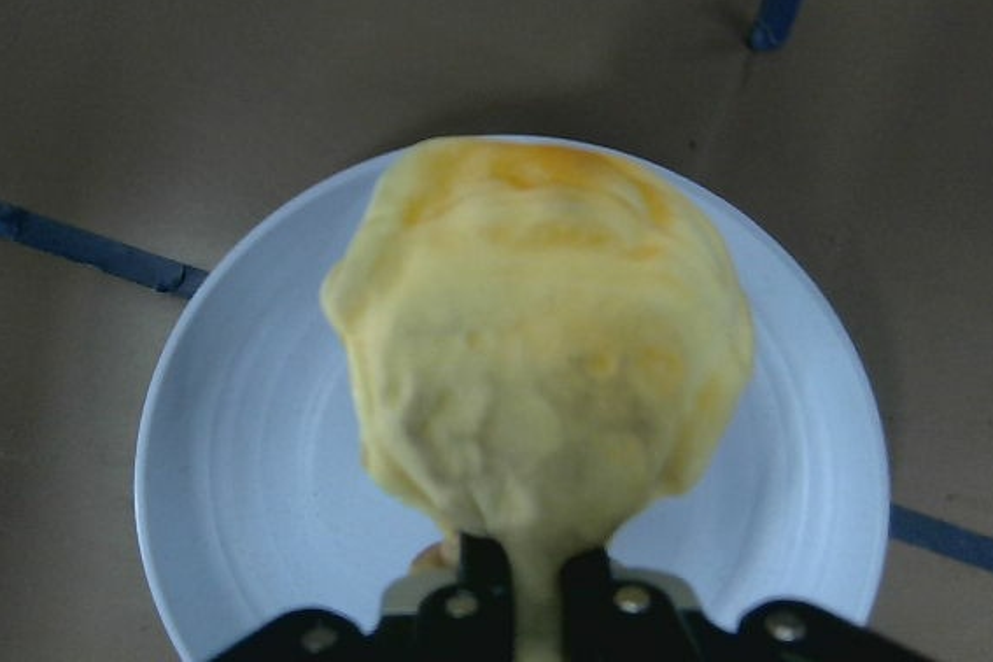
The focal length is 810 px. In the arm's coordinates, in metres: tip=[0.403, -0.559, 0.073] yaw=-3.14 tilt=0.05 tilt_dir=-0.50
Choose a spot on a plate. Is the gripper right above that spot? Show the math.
Plate: pixel (261, 517)
Where the gripper would land: (522, 534)
Gap right in the image ≈ -0.075 m
Gap up in the image ≈ -0.029 m, ignoring height (the point only appears above the landing spot because of the viewpoint)
Image right, in the arm's axes = (cos(yaw), sin(yaw)) = (cos(-3.14), sin(-3.14)) = (-1.000, -0.002)
Image up, in the arm's axes = (-sin(yaw), cos(yaw)) = (0.002, -1.000)
Move = gap right × image right + gap up × image up = -0.075 × (-1.000, -0.002) + (-0.029) × (0.002, -1.000) = (0.075, 0.029) m
New position = tip + move = (0.403, -0.559) + (0.075, 0.029) = (0.478, -0.530) m
Distance to move = √(0.075² + 0.029²) = 0.080 m
Lined up (within 0.02 m)? 0.080 ≥ 0.02, so no
